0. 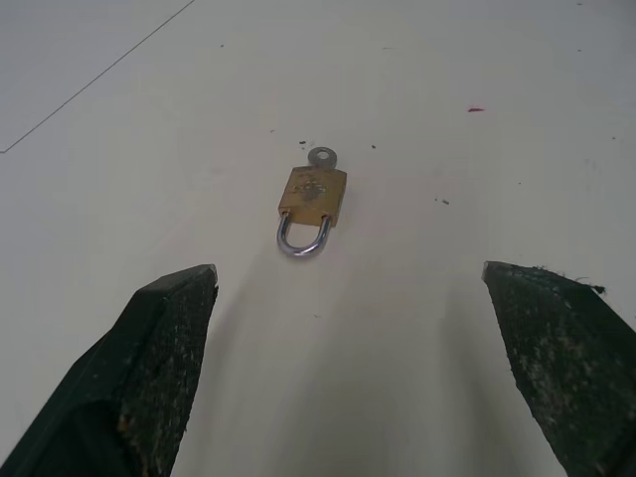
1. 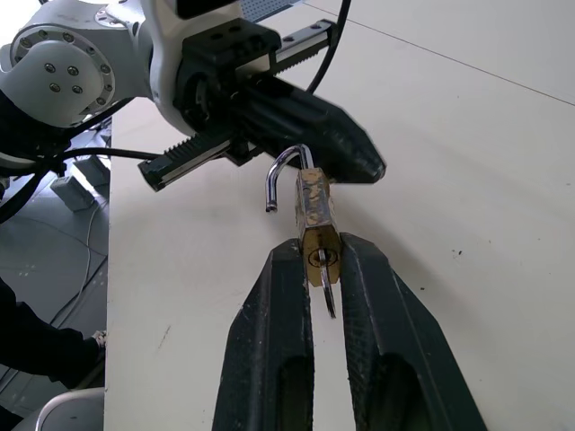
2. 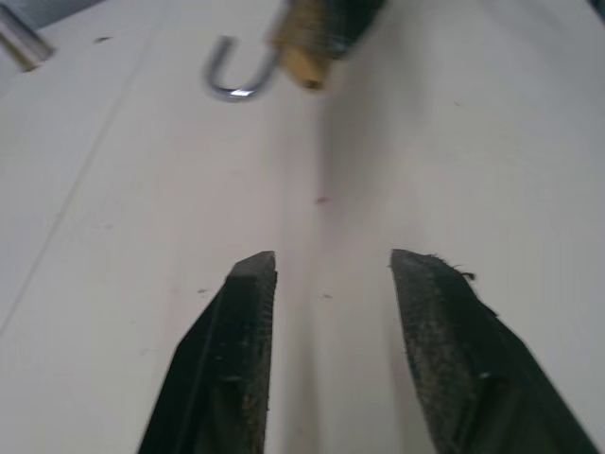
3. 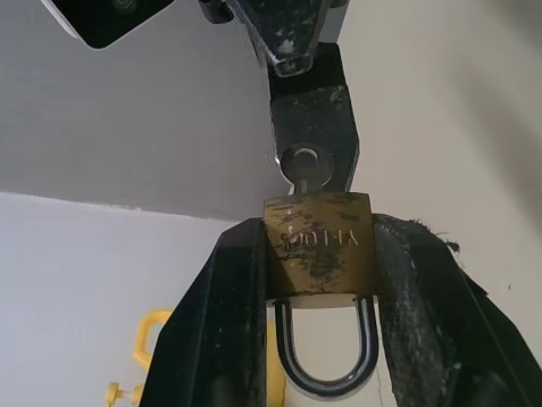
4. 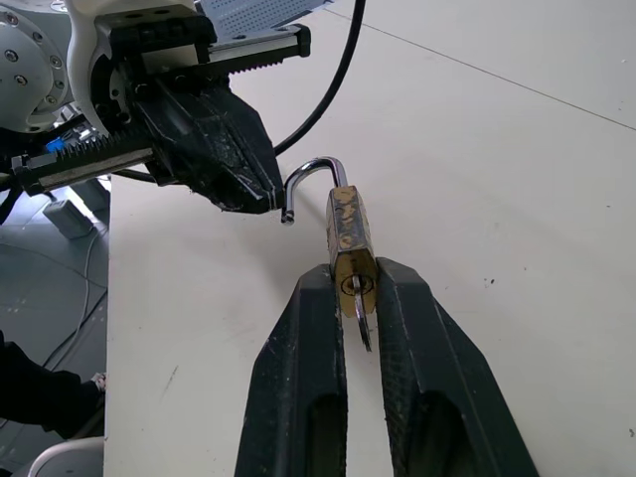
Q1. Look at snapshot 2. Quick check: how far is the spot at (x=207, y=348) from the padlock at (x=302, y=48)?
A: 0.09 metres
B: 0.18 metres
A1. A

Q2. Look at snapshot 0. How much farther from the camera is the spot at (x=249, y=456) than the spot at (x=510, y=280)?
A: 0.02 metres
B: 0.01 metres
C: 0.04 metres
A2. A

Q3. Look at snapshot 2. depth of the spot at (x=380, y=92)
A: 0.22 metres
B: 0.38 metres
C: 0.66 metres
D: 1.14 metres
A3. A

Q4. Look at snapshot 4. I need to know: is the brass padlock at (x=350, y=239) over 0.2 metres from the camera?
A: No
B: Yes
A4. A

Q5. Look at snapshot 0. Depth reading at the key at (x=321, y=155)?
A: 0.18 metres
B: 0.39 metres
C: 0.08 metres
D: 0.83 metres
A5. A

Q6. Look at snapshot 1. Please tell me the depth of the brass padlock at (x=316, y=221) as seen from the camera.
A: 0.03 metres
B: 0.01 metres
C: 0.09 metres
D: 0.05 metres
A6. C

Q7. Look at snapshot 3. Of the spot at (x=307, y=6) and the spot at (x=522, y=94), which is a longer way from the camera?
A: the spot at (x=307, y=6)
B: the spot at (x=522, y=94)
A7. B

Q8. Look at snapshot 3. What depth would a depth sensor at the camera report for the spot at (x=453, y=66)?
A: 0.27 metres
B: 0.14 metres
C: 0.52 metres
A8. A

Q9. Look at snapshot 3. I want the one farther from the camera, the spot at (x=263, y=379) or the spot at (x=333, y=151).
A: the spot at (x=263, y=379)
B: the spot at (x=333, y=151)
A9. B

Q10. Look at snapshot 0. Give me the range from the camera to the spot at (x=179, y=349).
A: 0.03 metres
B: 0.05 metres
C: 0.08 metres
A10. C

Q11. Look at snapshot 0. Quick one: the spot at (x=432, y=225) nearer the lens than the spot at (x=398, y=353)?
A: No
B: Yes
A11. A

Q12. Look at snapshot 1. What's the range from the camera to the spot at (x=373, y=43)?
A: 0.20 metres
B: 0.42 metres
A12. B

